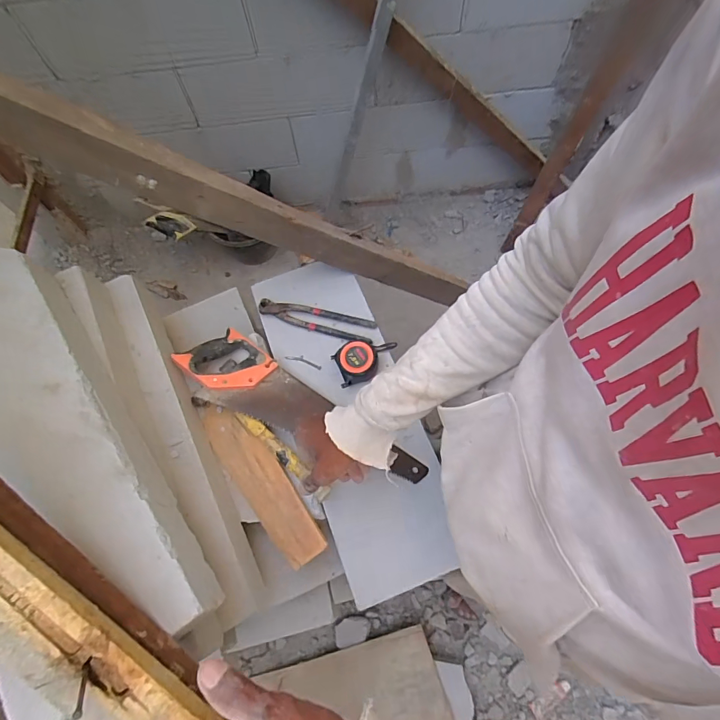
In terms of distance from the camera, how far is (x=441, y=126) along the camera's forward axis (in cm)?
165.6

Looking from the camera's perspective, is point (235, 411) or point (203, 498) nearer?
point (203, 498)

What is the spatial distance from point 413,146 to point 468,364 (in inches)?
60.36

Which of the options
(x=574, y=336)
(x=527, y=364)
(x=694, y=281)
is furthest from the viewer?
(x=527, y=364)

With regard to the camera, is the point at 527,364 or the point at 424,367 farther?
the point at 424,367

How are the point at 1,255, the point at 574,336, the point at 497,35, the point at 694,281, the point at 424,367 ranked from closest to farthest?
the point at 694,281
the point at 574,336
the point at 424,367
the point at 1,255
the point at 497,35

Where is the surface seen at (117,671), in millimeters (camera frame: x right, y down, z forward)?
(-195, 251, 343)

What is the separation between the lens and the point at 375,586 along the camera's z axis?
632 mm

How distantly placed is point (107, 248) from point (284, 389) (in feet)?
4.906

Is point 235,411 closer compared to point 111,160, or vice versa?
point 111,160

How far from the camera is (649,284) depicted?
0.259 meters

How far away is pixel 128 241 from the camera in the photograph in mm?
1824

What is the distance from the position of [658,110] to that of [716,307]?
0.147m

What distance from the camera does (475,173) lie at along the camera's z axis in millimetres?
1878

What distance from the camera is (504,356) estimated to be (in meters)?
0.449

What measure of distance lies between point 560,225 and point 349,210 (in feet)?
5.417

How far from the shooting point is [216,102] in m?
1.394

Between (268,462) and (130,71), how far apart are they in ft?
4.207

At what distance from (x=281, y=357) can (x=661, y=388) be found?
0.622 metres

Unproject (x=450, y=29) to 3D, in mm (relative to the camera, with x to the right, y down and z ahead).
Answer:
(275, -1001, 1291)

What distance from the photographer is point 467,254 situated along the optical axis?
186.1cm

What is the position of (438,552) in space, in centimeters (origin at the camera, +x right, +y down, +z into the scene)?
(12.1, 29.5, 65.3)

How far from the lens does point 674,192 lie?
0.817 ft
